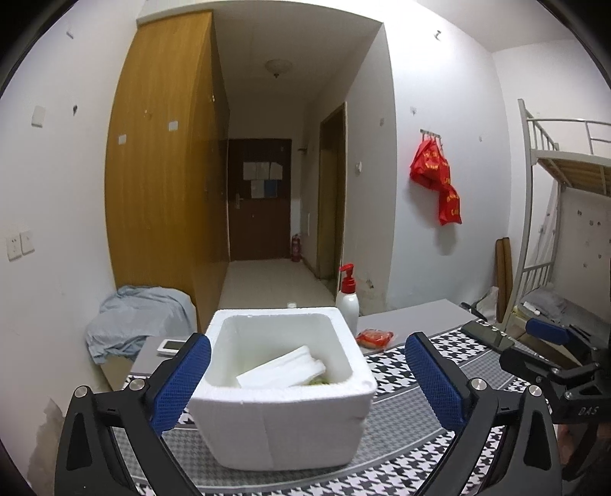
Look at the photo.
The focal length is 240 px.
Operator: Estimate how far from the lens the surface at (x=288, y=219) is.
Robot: ~3.905 metres.
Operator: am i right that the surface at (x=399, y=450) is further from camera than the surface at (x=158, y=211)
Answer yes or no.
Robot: No.
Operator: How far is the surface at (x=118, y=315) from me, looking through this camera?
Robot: ~0.942 metres.
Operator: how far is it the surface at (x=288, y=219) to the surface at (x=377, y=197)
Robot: ~2.478 metres.
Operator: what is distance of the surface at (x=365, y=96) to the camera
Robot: ~1.516 metres.
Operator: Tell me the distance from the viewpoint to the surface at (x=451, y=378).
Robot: ~0.069 metres.
